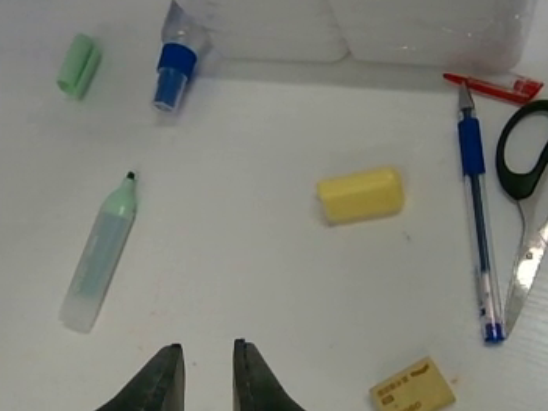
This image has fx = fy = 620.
**Guess how far the point at (427, 121) is from the lens.**
Somewhere near 338 millimeters.

**Guess how far the point at (44, 113) is from the lens.**
Somewhere near 456 millimeters.

**Guess how far the point at (153, 67) is from the lens.**
Somewhere near 429 millimeters.

**Guess how far the point at (303, 49) is from the lens.**
Somewhere near 368 millimeters.

